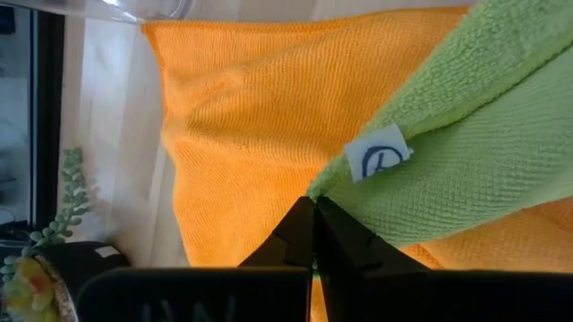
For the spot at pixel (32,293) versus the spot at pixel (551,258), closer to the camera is the spot at pixel (551,258).
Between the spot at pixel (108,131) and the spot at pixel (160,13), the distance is 12.1 centimetres.
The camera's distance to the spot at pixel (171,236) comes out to 24.6 centimetres.
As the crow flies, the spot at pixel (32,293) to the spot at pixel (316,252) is 26.2 centimetres.
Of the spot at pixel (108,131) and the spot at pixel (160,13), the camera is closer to the spot at pixel (160,13).
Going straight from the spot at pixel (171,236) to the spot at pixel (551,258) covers 24.4 centimetres.
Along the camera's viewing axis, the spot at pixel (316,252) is 9.4 centimetres out.
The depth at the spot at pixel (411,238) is 9.9 centimetres.
